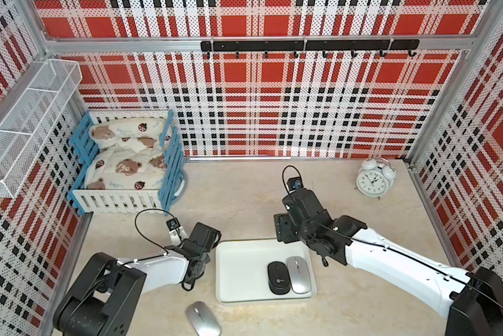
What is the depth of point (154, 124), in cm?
107.9
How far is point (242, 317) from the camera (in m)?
0.868
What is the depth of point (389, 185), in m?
1.061
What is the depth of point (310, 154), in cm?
127.4
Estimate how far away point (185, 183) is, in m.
1.146
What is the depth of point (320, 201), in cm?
111.5
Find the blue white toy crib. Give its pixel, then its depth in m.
(121, 161), 1.104 m
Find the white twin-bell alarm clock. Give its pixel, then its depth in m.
(375, 178), 1.065 m
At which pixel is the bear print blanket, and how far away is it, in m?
(110, 167), 1.088 m
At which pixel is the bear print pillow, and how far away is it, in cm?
(146, 132), 109.4 cm
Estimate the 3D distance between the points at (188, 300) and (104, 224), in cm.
39.6
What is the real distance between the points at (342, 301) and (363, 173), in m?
0.416
